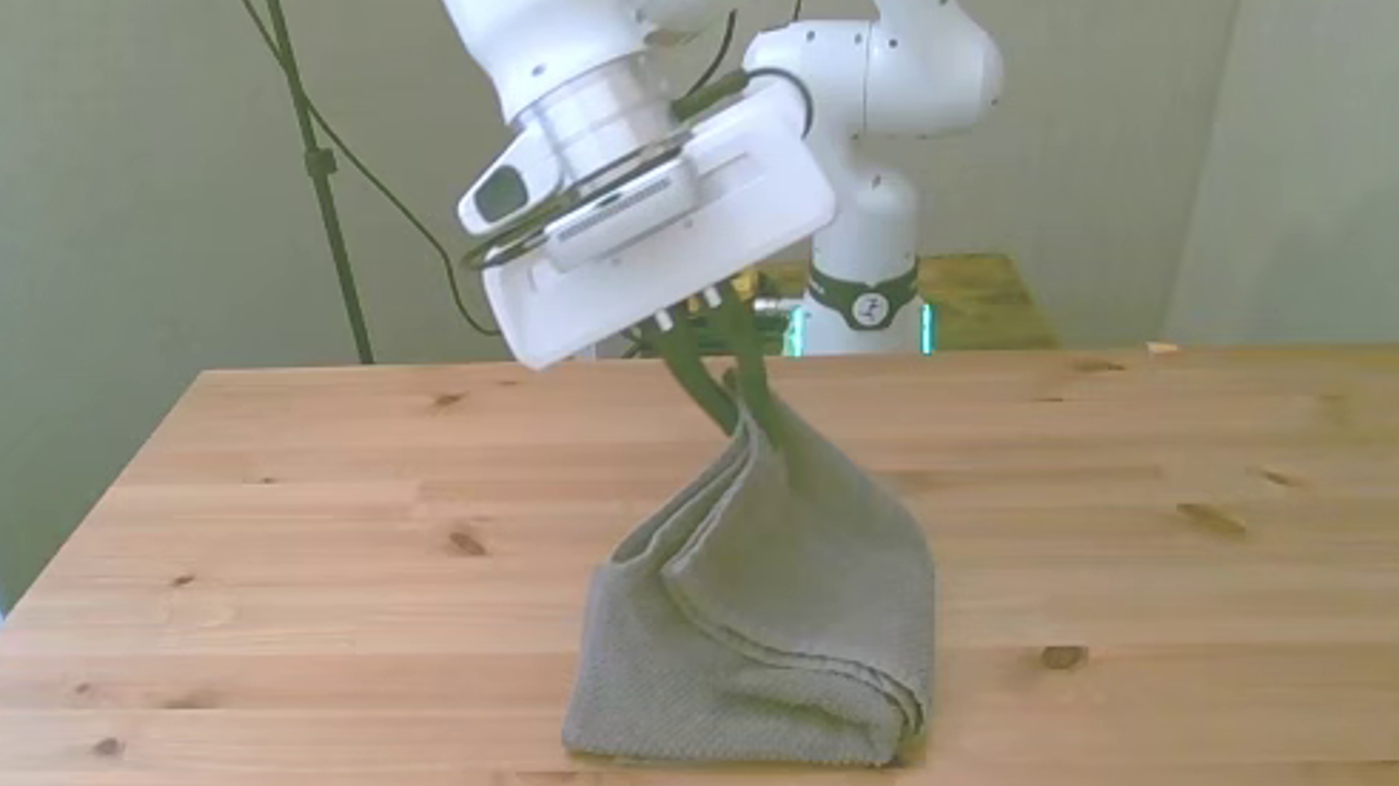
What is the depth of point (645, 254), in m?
0.618
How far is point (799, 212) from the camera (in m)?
0.601
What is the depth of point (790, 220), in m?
0.603
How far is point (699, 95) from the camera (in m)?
0.604
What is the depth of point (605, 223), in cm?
61.9
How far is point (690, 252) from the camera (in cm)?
61.4
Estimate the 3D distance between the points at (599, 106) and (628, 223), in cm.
6.7
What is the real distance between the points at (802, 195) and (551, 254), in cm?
14.2
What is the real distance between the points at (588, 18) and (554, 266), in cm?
13.1
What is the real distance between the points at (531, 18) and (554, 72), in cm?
2.8
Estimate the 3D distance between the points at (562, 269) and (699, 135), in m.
0.105
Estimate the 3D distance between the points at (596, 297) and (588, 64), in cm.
12.4
